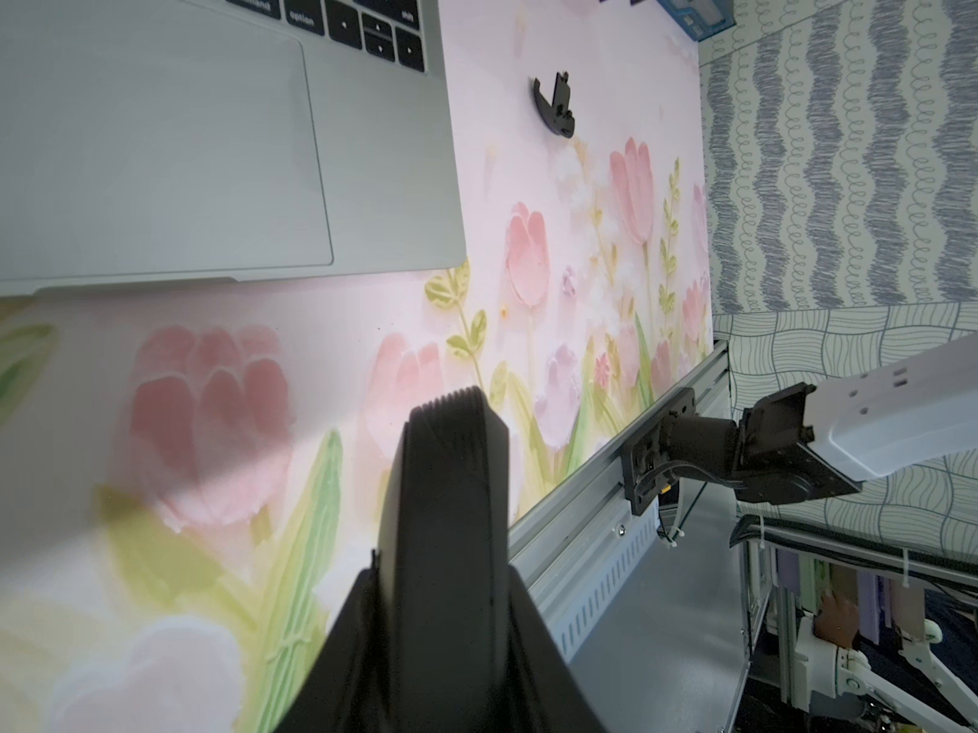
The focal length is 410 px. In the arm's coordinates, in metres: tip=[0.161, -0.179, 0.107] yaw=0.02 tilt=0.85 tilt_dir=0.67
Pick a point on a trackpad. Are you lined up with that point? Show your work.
Trackpad: pixel (112, 159)
Going straight down, the gripper lands at: (273, 488)
Gap right in the image: about -0.053 m
Gap up in the image: about 0.109 m
Image right, in the arm's axes = (cos(yaw), sin(yaw)) = (cos(0.02), sin(0.02)) = (1.000, 0.020)
Image up, in the arm's axes = (-sin(yaw), cos(yaw)) = (-0.020, 1.000)
Move = gap right * image right + gap up * image up = -0.053 * (1.000, 0.020) + 0.109 * (-0.020, 1.000) = (-0.055, 0.108) m
Target = tip + move = (0.161, -0.179) + (-0.055, 0.108) = (0.106, -0.071) m
Distance to move = sqrt((-0.055)^2 + 0.108^2) = 0.121 m
Lined up (within 0.02 m)? 0.121 >= 0.02, so no
